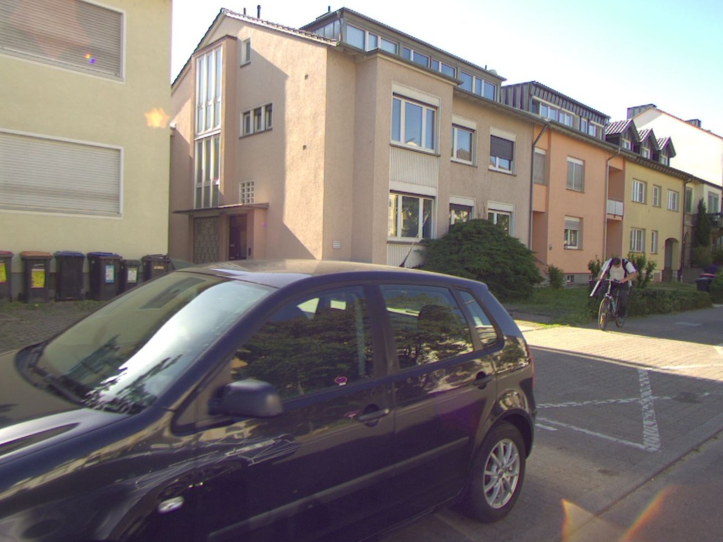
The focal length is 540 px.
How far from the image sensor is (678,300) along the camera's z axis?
61.4 feet

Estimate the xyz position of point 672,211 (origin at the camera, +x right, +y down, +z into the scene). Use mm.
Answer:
(21663, -4048, 40311)

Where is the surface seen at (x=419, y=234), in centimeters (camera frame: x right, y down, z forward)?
(199, -122, 1934)

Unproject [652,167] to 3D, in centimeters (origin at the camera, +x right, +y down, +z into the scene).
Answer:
(1868, -645, 3712)

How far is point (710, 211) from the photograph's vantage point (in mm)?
43911

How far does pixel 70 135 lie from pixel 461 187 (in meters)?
15.0

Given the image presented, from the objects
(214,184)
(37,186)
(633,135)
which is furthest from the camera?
(633,135)

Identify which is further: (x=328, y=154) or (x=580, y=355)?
(x=328, y=154)

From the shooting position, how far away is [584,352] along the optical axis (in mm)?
9167

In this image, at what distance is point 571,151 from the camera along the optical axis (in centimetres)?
2907

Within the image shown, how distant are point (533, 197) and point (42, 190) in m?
21.5

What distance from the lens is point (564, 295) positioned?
20.8 meters

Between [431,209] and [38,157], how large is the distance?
1319cm

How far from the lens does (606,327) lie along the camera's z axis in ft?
40.8

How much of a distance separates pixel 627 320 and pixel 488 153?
453 inches

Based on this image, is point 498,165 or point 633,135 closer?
point 498,165

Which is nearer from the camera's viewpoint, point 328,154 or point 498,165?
point 328,154

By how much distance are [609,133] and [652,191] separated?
5.87 meters

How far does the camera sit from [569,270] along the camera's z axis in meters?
29.4

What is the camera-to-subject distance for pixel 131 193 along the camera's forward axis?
12.8 metres

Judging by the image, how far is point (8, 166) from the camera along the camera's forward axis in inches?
432

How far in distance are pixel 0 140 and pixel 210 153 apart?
10.8 m

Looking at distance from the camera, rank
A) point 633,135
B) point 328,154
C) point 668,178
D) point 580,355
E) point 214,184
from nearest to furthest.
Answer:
1. point 580,355
2. point 328,154
3. point 214,184
4. point 633,135
5. point 668,178
